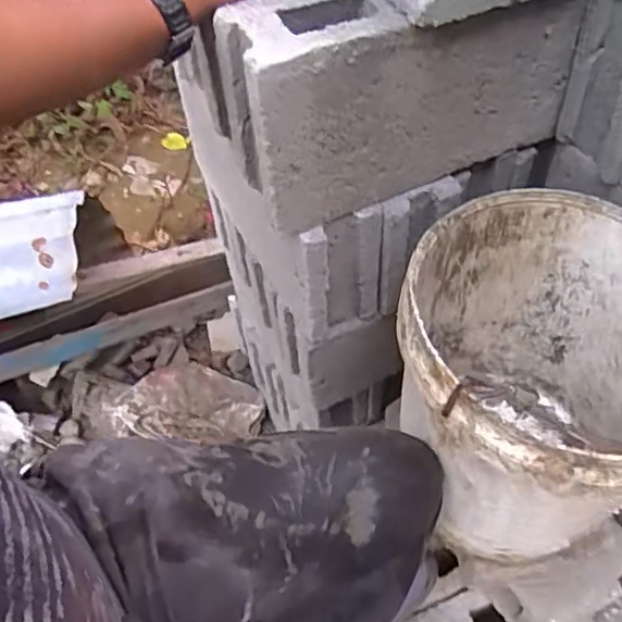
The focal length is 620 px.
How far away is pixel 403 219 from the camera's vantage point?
0.656 metres

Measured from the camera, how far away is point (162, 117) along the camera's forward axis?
5.684 feet

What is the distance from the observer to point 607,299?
26.93 inches

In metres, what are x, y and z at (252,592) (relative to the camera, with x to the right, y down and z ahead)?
(-0.049, 0.242, 0.547)

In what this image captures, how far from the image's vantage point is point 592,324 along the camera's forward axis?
73.3 centimetres

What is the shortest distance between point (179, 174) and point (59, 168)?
11.64 inches

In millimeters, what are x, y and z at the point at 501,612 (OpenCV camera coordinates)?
(282, 444, 909)

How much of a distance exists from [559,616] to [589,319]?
0.414 meters

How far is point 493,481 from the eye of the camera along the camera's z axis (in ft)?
1.864

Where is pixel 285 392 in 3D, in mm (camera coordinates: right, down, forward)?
(-46, 149, 1156)

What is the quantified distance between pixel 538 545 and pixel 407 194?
1.349 ft

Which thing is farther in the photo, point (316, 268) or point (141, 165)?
point (141, 165)

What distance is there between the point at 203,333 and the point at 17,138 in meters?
0.686

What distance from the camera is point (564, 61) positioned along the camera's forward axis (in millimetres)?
595

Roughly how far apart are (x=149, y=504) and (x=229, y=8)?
41.0 cm

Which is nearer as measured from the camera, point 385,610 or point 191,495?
point 191,495

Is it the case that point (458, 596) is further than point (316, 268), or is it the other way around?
point (458, 596)

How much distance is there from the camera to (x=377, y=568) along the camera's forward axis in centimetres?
60.6

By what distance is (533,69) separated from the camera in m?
0.587

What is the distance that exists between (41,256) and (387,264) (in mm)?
626

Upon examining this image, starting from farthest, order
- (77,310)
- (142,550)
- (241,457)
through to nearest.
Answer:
(77,310) > (241,457) > (142,550)

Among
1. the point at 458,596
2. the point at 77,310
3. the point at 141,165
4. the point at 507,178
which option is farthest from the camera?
the point at 141,165

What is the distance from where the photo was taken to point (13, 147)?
1.603 metres
